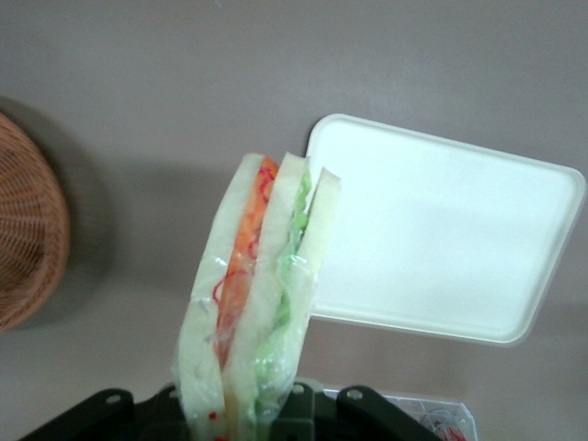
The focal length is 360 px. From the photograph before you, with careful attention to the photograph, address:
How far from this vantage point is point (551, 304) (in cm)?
51.8

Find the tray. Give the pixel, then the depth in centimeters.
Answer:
(441, 234), 47.8 centimeters

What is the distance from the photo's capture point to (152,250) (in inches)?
17.78

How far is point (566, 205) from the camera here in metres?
0.484

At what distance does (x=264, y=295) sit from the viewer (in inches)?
5.13

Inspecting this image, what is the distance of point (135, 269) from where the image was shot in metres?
0.455

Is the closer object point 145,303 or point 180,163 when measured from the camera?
point 180,163

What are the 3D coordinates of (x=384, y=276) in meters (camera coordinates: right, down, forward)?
(0.120, 0.069, 0.485)

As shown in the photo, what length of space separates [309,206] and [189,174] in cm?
30.1

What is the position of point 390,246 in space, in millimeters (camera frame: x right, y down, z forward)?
(125, 29, 476)

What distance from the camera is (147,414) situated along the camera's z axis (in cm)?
10.4

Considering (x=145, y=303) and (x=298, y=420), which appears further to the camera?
(x=145, y=303)

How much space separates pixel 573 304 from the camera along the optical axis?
521mm

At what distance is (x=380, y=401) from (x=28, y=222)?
46.5 cm

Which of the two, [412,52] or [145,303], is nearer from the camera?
[412,52]

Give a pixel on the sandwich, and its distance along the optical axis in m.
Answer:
(259, 303), 0.129 m

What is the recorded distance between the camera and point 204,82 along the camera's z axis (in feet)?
1.351

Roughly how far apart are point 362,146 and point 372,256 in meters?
0.146

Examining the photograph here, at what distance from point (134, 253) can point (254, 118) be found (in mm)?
226

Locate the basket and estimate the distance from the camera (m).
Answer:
[26,241], 0.422 m
